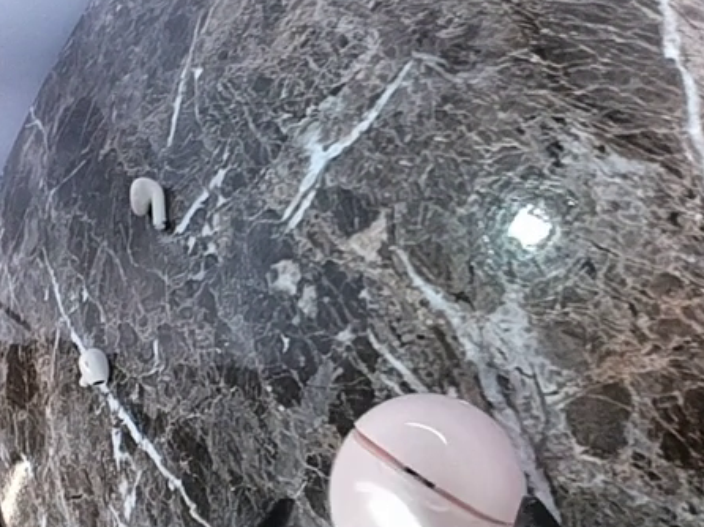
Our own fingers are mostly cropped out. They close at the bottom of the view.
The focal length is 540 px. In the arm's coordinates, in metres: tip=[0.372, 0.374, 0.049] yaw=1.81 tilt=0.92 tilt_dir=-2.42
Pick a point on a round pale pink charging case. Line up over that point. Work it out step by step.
Round pale pink charging case: pixel (428, 496)
Where the gripper would land: (444, 513)
Offset right in the picture ≈ -0.003 m
Offset up in the picture ≈ 0.004 m
Picture right, in the arm's axes = (cos(yaw), sin(yaw)) = (cos(1.81), sin(1.81)) = (-0.237, 0.972)
Picture up, in the arm's axes = (-sin(yaw), cos(yaw)) = (-0.972, -0.237)
Move = offset right × picture right + offset up × picture up = -0.003 × (-0.237, 0.972) + 0.004 × (-0.972, -0.237) = (-0.003, -0.004) m
Target = tip + move = (0.372, 0.374) + (-0.003, -0.004) = (0.369, 0.370) m
Length of the move = √((-0.003)² + (-0.004)²) = 0.005 m
Lined up before the move (within 0.02 m)? 0.005 < 0.02, so yes
